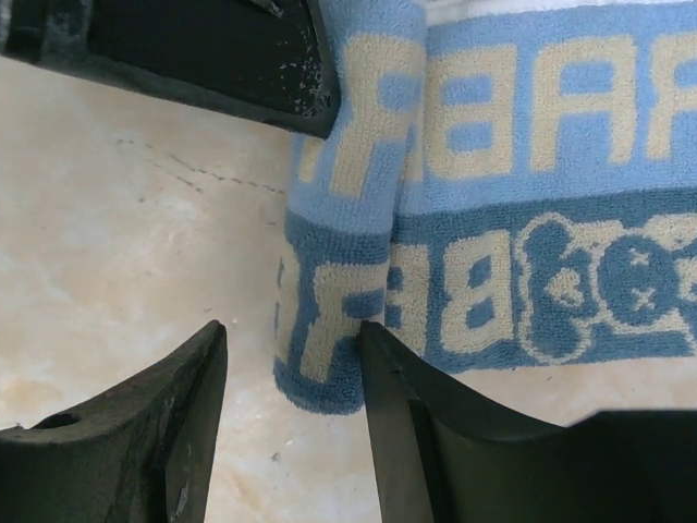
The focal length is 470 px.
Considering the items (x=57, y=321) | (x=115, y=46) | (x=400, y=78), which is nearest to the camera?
(x=115, y=46)

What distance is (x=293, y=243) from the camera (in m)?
0.139

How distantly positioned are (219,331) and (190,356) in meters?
0.025

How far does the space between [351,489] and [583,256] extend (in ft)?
0.442

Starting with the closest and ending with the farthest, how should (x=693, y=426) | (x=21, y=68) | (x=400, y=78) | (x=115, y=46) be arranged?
1. (x=693, y=426)
2. (x=115, y=46)
3. (x=400, y=78)
4. (x=21, y=68)

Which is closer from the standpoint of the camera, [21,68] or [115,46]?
[115,46]

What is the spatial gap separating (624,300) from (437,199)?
78 mm

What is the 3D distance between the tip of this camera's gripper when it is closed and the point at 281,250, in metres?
0.041

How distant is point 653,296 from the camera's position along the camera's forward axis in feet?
0.580

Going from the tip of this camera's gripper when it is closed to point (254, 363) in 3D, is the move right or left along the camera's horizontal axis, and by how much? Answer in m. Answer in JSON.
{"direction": "left", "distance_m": 0.021}

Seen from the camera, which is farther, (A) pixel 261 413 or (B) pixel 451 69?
(A) pixel 261 413

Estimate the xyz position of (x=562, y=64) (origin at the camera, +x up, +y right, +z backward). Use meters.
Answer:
(0.064, 0.070, -0.160)

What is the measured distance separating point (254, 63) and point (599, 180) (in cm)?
12.9

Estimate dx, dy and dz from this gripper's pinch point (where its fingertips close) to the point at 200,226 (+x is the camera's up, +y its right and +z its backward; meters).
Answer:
(0.035, -0.038, -0.024)

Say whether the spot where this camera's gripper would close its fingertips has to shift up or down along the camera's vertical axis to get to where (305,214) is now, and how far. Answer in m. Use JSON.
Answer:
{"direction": "up", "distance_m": 0.035}

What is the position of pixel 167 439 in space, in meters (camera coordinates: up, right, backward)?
(-0.030, -0.031, -0.077)

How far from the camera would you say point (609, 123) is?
0.545 feet

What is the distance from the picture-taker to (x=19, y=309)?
0.554ft

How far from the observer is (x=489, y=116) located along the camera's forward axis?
16.0 centimetres

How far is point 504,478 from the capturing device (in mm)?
52

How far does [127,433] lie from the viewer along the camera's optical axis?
0.063m

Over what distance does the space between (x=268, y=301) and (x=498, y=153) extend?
0.099 m

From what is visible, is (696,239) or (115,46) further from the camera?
(696,239)

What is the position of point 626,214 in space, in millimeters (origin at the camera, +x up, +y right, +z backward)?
(17, 98, -174)

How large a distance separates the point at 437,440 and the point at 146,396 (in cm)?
5.2

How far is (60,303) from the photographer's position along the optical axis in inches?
6.72

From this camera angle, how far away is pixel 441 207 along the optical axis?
16.5 centimetres
